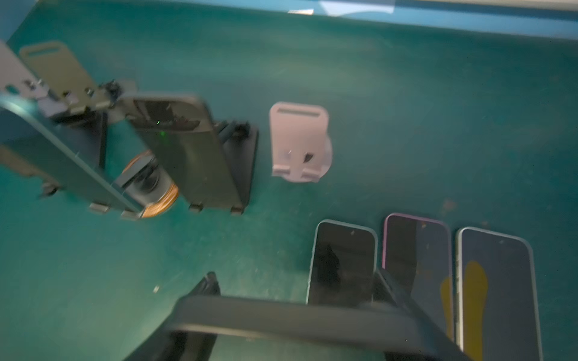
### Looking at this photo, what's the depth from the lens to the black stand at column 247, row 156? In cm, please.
28.7 cm

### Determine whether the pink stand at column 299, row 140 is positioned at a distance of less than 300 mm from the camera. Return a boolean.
true

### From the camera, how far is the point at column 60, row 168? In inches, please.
7.2 in

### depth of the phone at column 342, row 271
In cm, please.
23.4 cm

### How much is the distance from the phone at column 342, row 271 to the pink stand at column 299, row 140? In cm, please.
14.9 cm

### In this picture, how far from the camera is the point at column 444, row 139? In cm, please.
27.9 cm

